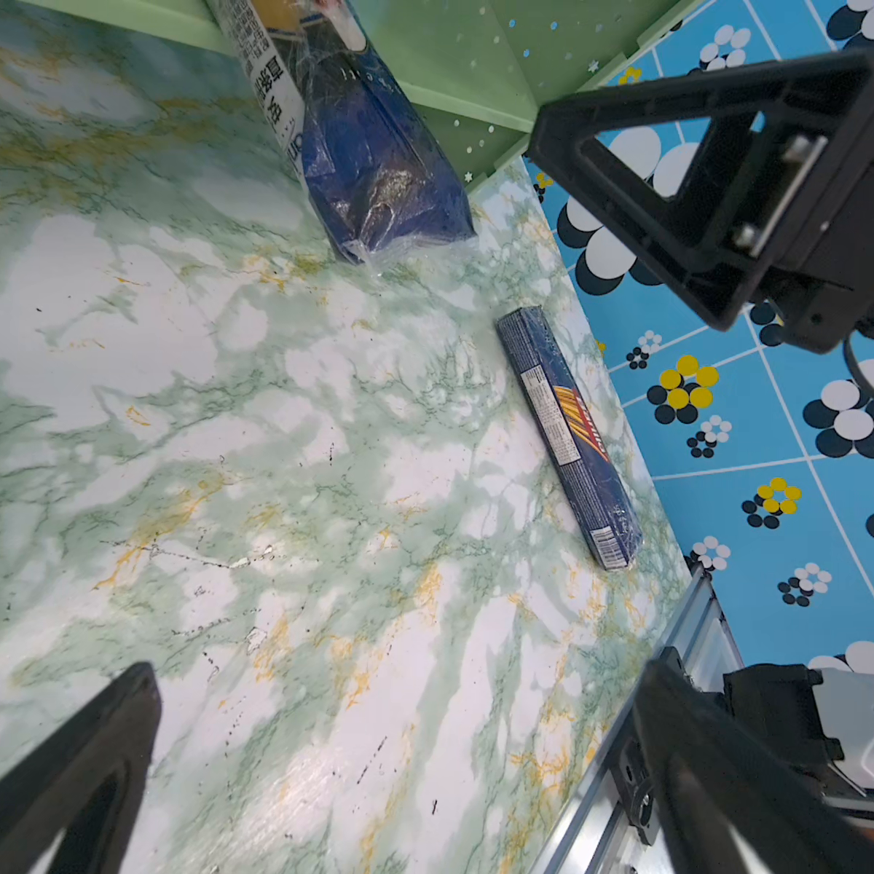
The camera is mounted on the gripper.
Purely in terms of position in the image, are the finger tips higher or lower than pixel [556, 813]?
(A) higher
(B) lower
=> A
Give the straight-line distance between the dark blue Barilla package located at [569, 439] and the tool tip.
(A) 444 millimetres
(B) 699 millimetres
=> A
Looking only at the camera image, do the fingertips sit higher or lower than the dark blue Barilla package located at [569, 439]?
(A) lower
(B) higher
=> A
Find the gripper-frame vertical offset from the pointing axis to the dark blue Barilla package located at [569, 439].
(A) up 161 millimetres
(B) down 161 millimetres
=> B
